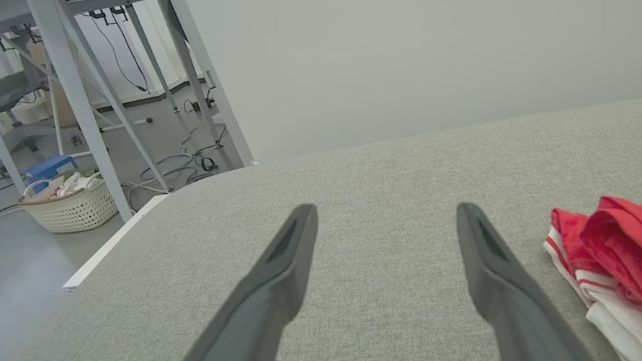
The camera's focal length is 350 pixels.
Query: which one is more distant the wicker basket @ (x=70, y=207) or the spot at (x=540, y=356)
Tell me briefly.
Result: The wicker basket @ (x=70, y=207) is farther.
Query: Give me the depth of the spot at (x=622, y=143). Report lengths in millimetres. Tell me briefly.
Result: Looks like 313 millimeters.
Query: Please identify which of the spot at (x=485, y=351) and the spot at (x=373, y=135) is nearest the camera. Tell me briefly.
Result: The spot at (x=485, y=351) is the nearer one.
